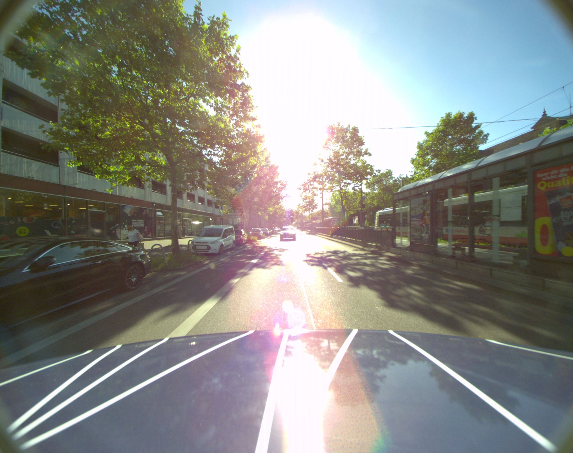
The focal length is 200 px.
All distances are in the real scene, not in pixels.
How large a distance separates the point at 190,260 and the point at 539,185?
34.8 ft

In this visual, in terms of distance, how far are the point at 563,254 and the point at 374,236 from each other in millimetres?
8282

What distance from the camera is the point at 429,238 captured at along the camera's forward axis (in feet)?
23.5

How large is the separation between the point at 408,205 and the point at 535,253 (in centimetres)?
580

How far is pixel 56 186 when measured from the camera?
11.9m

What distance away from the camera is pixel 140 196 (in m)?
21.6

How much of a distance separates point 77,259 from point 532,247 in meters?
9.37

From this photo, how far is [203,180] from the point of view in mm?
12500

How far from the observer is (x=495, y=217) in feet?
16.2

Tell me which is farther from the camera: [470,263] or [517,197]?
[517,197]

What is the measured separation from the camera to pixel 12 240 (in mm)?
10020

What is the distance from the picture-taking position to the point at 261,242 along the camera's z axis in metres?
21.8

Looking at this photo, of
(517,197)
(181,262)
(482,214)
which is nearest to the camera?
(181,262)

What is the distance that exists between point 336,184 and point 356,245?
6.71m

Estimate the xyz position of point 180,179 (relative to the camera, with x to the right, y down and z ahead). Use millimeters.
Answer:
(-5629, -2596, 10588)

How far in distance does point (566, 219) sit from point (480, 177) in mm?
1976

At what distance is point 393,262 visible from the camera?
28.0ft

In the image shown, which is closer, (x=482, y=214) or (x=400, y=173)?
(x=482, y=214)

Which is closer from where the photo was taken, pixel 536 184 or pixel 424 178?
pixel 536 184

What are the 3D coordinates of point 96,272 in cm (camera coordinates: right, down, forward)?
(-401, 91, 423)

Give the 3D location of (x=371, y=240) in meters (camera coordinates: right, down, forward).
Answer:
(5.11, 0.75, 12.31)

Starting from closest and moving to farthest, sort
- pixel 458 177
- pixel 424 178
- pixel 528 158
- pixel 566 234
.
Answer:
pixel 566 234
pixel 528 158
pixel 458 177
pixel 424 178

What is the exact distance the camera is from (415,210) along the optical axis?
311 inches
